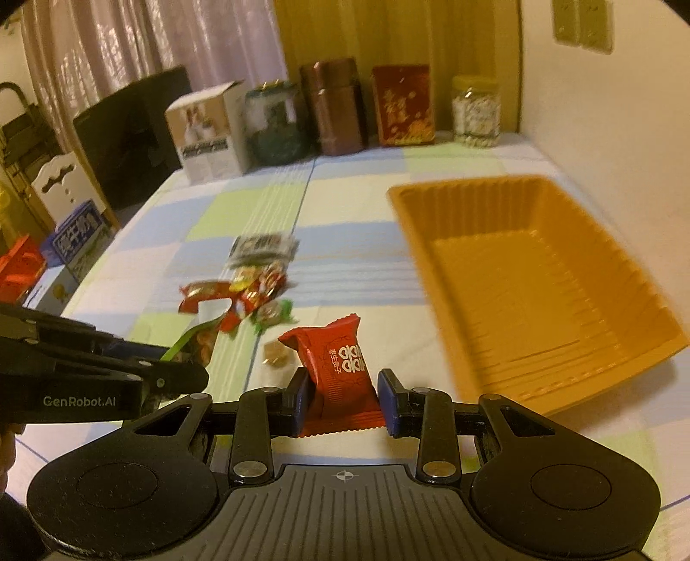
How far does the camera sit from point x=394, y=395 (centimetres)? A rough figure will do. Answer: Around 10 cm
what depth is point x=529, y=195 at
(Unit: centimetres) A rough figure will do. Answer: Around 33 cm
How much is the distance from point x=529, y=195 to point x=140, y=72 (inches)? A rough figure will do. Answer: Around 70 in
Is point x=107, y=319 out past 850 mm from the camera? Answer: No
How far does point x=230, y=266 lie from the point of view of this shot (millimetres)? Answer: Around 391 mm
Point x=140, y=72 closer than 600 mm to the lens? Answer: No
